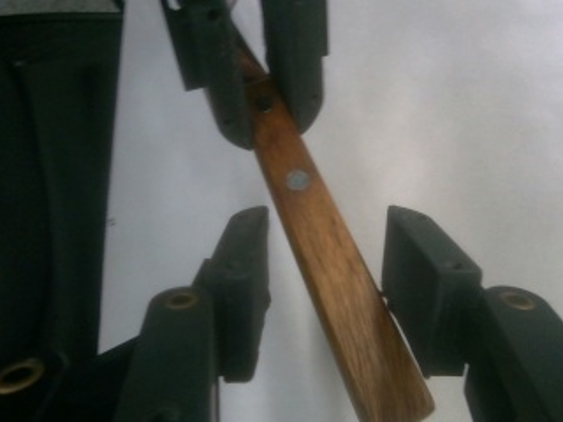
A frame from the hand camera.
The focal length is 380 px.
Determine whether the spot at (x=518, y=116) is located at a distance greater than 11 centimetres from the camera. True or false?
true

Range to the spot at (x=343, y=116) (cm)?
About 15.8 centimetres.

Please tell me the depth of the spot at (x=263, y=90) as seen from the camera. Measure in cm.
That's 11.2 centimetres.

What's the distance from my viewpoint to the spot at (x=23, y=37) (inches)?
11.9 inches from the camera.

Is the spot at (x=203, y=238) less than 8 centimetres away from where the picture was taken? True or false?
false

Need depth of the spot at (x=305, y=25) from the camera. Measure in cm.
I'd estimate 9.2 centimetres.

